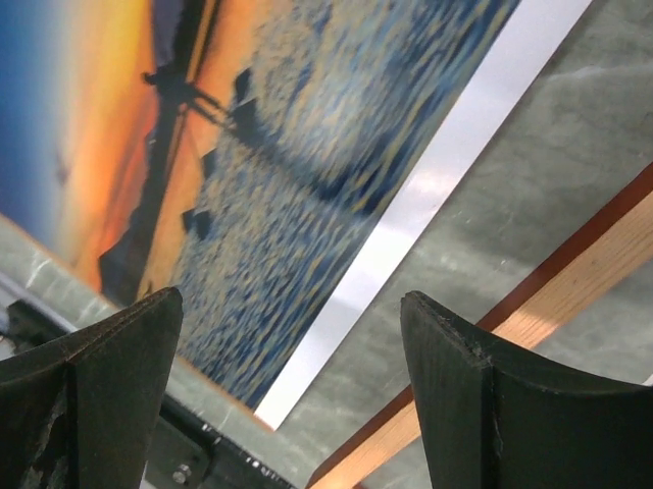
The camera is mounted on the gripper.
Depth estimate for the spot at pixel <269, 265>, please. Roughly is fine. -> Maybe 0.22 meters.
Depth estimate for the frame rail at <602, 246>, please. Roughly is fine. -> Maybe 0.14 meters.
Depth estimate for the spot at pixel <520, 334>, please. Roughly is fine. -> Maybe 0.17 meters.
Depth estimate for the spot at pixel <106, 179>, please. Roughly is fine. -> Maybe 0.24 meters.
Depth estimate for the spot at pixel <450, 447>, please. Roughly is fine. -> Maybe 0.10 meters.
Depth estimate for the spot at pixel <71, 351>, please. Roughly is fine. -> Maybe 0.09 meters.
